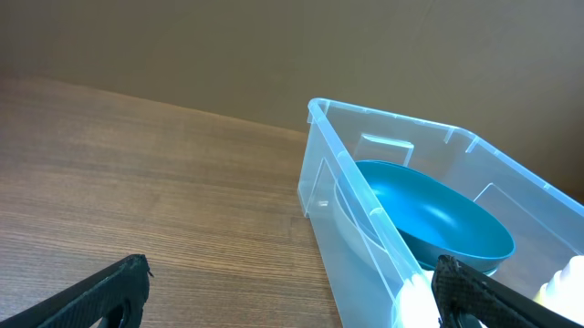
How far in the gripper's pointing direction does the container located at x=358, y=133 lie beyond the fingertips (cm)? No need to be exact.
34 cm
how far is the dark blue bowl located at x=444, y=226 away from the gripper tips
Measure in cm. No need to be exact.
37 cm
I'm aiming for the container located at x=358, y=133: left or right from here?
Right
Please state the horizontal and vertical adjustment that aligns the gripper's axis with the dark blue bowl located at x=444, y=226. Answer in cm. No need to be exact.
Right by 21 cm, down by 18 cm
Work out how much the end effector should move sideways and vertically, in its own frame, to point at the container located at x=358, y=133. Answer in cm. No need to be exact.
Right by 9 cm, down by 8 cm
